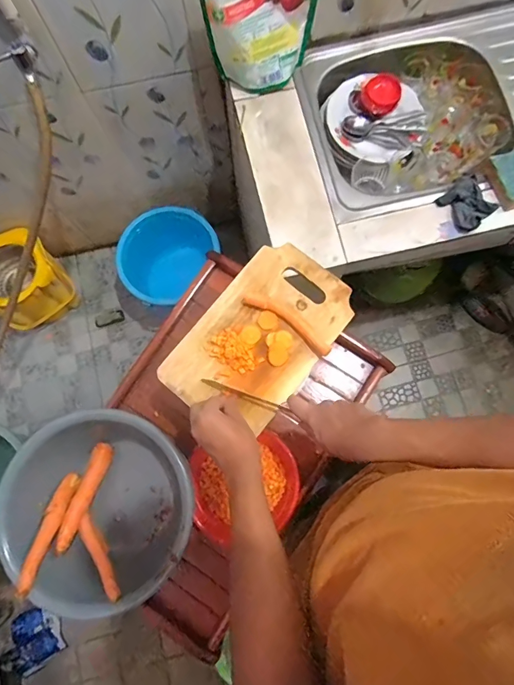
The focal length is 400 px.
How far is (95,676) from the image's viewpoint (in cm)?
119.1

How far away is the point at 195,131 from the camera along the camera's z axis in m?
1.031

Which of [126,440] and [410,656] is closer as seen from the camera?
[410,656]

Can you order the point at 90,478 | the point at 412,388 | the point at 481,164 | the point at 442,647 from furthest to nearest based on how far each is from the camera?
1. the point at 412,388
2. the point at 481,164
3. the point at 90,478
4. the point at 442,647

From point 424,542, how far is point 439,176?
0.831 meters

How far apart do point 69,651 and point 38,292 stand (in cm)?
111.0

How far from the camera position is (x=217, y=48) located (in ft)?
2.509

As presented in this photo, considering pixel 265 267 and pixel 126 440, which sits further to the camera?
pixel 126 440

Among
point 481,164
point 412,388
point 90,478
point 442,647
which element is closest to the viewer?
point 442,647

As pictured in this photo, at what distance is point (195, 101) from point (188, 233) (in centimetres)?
36.4

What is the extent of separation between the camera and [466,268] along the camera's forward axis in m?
1.358

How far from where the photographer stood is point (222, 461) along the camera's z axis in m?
0.498

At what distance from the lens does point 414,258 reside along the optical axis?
81.2 centimetres

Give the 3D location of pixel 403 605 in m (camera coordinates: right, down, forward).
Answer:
(0.104, 0.188, 0.285)

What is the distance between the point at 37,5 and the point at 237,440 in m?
0.789

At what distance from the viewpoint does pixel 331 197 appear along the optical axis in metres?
0.805

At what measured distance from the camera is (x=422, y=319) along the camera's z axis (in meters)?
1.430

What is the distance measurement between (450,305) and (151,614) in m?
1.279

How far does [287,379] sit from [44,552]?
47.1 centimetres

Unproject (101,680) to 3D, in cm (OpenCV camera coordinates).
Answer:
(-45.8, 99.4, 116.4)

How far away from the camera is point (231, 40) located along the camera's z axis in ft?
2.432

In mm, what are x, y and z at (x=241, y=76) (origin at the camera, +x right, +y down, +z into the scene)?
(-30, -519, 805)

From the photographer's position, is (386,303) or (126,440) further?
(386,303)
